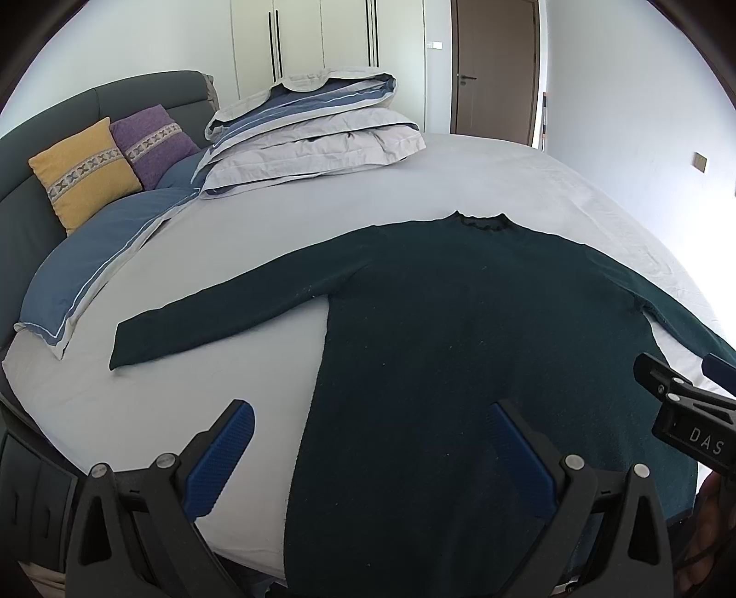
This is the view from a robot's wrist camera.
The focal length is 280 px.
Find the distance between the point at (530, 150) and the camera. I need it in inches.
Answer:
Around 41.0 inches.
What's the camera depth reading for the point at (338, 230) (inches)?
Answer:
Estimated at 18.9 inches.
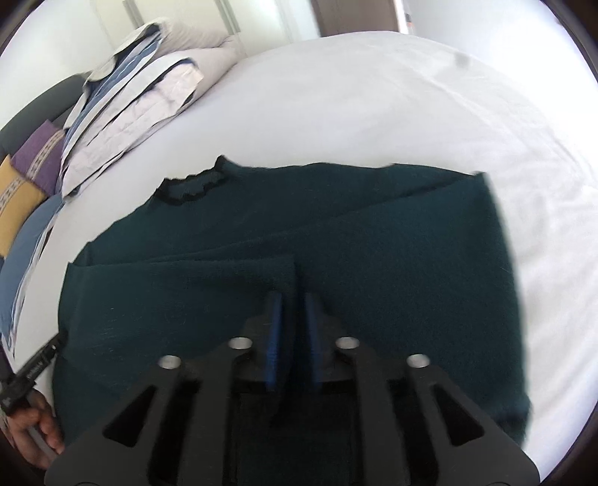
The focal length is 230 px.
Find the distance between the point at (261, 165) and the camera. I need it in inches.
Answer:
Around 8.8 inches.
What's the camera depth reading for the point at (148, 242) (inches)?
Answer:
Estimated at 8.2 inches.
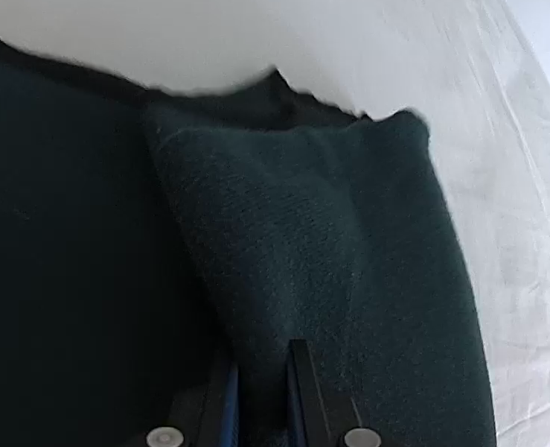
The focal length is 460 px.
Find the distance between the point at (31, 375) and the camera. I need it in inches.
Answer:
Around 5.4 inches.
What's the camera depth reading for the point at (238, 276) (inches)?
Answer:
Estimated at 5.4 inches.
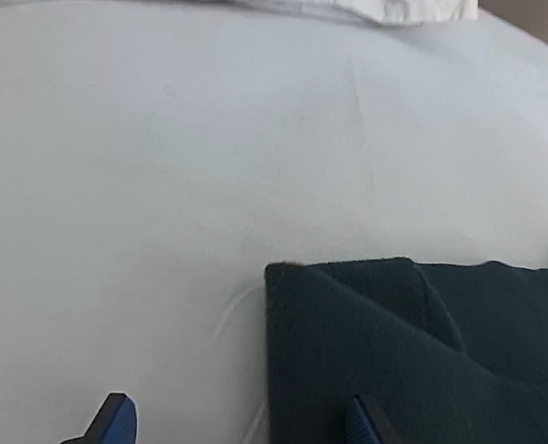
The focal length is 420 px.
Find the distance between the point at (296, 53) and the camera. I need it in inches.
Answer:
Around 14.5 inches.
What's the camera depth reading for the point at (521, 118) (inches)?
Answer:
Estimated at 16.9 inches.
